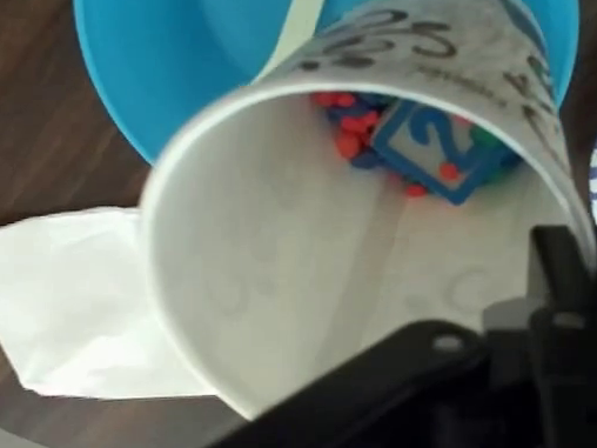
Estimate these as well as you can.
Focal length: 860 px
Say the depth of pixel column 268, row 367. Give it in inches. 7.2 in.
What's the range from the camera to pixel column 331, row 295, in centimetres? 20.2 cm.
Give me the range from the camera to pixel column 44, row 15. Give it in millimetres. 387 mm.
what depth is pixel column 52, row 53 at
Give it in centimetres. 39.8 cm.
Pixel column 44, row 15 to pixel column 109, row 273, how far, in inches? 5.4 in.
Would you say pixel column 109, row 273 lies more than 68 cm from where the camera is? No.
